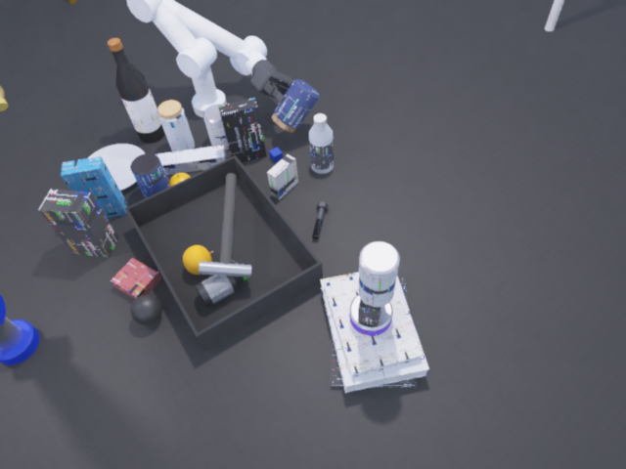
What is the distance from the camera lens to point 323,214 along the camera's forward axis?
4.043 ft

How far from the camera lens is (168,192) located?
123.5 centimetres

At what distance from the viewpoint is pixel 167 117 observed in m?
1.291

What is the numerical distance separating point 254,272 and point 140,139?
0.583 m

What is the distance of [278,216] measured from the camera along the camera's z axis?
46.49 inches

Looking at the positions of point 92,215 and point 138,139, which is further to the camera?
point 138,139

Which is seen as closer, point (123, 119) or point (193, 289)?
point (193, 289)

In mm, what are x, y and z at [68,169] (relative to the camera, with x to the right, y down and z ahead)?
(-559, -149, 1149)

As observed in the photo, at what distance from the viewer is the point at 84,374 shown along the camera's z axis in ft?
3.411

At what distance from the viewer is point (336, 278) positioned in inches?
42.86

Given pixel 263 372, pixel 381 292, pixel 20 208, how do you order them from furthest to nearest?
pixel 20 208
pixel 263 372
pixel 381 292

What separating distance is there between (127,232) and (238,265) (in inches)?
13.88

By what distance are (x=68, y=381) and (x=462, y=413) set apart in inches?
31.11

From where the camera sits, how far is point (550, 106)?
1.440 m

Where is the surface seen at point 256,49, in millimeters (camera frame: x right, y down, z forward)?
(-160, -529, 1432)

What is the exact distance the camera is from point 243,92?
1.548 m

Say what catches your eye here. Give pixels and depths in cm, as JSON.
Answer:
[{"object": "jar", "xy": [295, 106], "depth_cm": 129.6}, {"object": "book", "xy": [371, 348], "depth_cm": 97.3}, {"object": "box", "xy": [79, 222], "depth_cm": 109.8}]

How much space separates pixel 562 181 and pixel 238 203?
828mm
